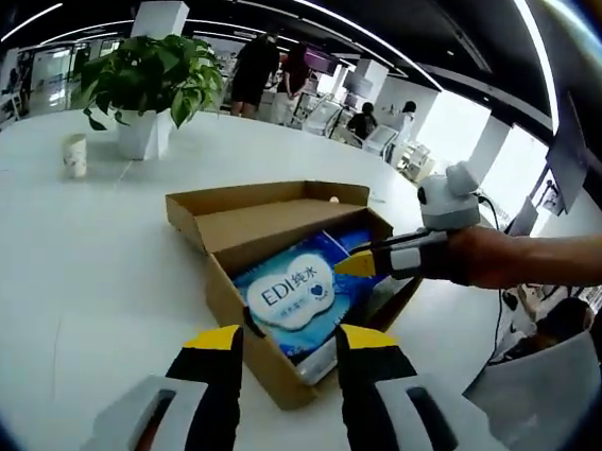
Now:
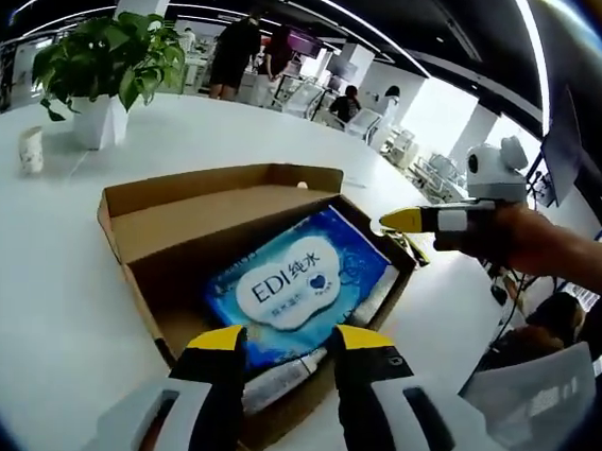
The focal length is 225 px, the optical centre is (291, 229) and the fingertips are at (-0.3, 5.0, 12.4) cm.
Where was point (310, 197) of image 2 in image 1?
[342, 210]
